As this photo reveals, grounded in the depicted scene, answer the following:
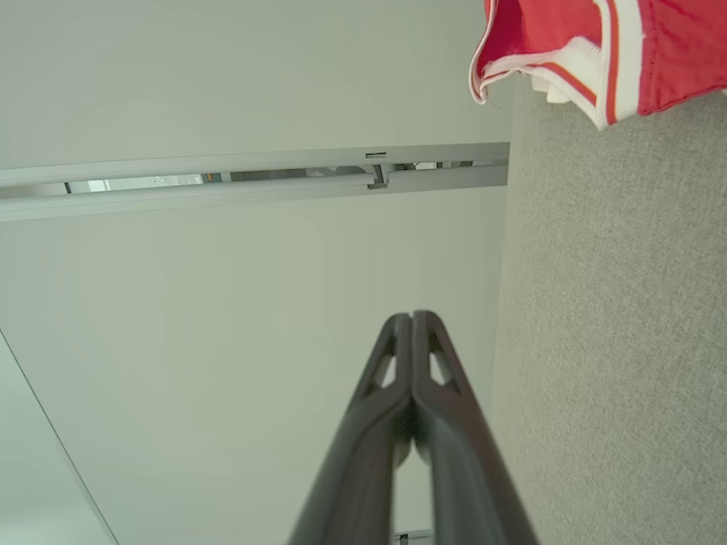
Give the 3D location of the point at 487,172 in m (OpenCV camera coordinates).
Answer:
(0.218, -0.174, 0.810)

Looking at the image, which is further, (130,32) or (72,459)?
(72,459)

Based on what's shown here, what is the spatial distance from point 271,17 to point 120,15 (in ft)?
0.687

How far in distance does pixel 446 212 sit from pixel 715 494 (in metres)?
0.686

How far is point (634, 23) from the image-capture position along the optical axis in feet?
0.533

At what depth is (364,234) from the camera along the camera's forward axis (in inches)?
33.29

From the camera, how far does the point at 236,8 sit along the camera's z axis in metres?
0.683

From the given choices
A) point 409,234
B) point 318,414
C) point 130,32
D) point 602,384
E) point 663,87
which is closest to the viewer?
point 663,87

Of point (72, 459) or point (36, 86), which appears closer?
point (36, 86)

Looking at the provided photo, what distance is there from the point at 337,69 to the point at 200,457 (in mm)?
853

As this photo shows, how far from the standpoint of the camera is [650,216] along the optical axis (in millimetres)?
208

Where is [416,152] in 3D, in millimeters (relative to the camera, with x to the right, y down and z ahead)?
(90, -200, 788)

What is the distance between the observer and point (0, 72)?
705mm

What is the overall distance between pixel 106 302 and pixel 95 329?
0.223 feet

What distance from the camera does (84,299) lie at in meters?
0.864

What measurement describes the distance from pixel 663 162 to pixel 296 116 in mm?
635

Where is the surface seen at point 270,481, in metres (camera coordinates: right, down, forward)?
(-0.217, 0.493, 1.098)

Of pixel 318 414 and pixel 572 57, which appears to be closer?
pixel 572 57

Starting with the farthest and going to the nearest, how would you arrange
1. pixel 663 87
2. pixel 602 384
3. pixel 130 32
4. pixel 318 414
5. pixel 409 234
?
pixel 318 414, pixel 409 234, pixel 130 32, pixel 602 384, pixel 663 87

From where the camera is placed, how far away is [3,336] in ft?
2.920

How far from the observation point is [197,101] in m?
0.737

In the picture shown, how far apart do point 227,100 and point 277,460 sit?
0.767 metres

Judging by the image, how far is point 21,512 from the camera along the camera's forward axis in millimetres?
1104
